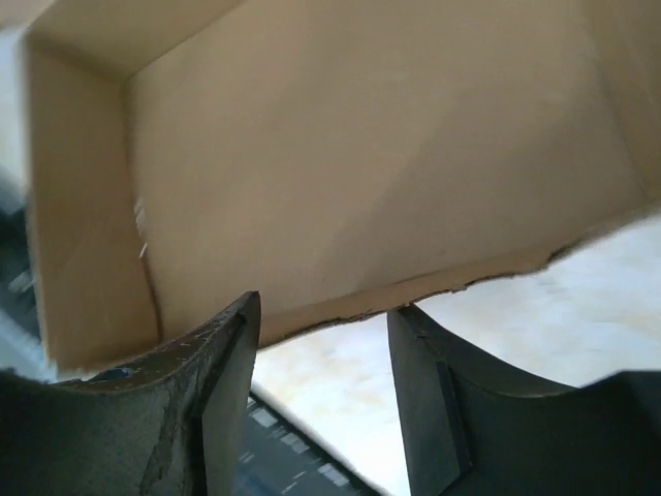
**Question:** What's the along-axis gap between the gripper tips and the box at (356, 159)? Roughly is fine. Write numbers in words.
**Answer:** Nine centimetres.

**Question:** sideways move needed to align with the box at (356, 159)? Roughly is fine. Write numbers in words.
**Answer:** Two centimetres to the right.

